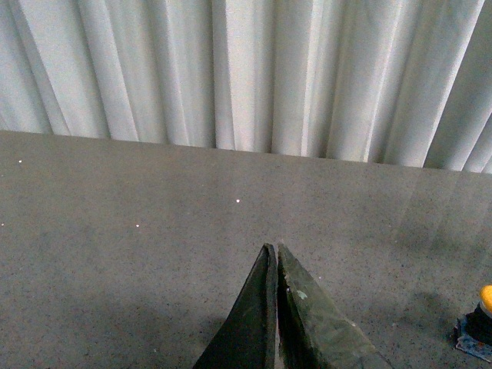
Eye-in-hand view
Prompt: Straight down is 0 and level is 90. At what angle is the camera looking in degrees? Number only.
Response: 59

